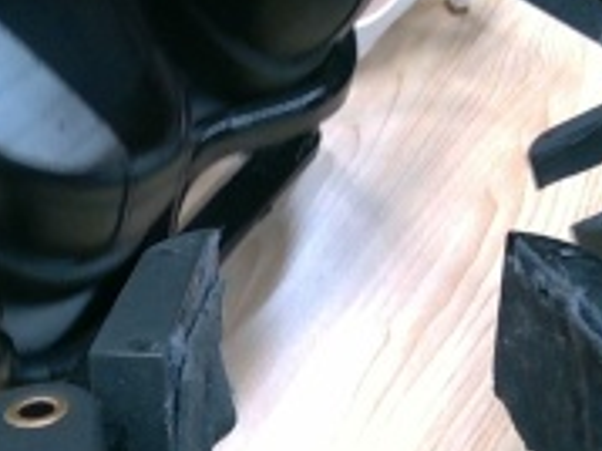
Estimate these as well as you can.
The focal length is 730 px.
| the spot at pixel (35, 193) z distance from camera (mm) | 216 |
| the spot at pixel (284, 432) depth (from camera) (mm) | 373 |
| the spot at pixel (576, 264) depth from viewpoint (mm) | 96 |
| more remote of the spot at pixel (566, 129) and the spot at pixel (462, 176) | spot at pixel (462, 176) |
